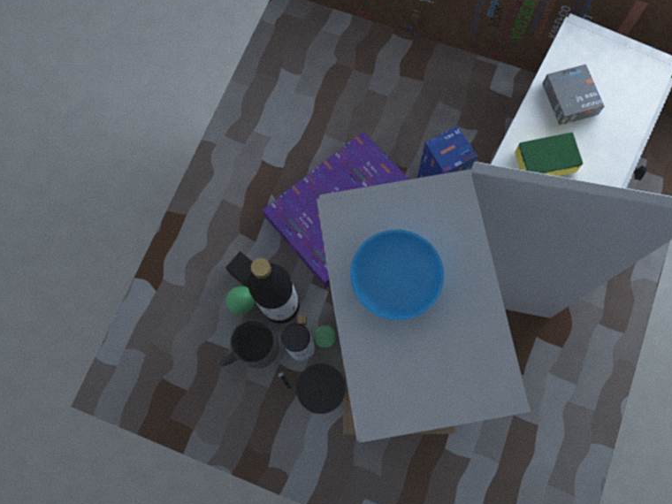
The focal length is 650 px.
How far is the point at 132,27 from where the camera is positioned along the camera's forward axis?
8.639 ft

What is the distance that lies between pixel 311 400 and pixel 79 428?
4.169ft

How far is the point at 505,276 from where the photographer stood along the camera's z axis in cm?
109.5

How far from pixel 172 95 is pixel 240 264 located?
4.804ft

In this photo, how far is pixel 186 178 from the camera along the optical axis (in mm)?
1416

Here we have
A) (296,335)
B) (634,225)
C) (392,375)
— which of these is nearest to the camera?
(392,375)

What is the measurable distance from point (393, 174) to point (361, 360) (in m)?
0.725

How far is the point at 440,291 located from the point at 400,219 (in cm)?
9.9

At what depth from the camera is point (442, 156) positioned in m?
1.177

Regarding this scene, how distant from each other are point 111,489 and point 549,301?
1.625 m

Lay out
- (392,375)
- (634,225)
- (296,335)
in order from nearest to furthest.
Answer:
(392,375) < (634,225) < (296,335)

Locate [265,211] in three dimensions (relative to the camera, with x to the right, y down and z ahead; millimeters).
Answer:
(-143, -82, 1333)

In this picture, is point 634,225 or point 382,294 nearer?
point 382,294

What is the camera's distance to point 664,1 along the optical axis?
3.752ft

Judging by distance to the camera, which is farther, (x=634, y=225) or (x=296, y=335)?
(x=296, y=335)

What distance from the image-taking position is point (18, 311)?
7.596ft

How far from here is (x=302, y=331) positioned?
1.179 metres

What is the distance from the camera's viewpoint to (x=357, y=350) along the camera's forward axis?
26.98 inches

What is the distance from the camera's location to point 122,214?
94.80 inches

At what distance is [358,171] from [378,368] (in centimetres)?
73.2

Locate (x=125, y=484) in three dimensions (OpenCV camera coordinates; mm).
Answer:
(-692, 764, 2139)

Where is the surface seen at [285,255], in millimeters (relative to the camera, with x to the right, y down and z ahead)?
(-106, 6, 1360)
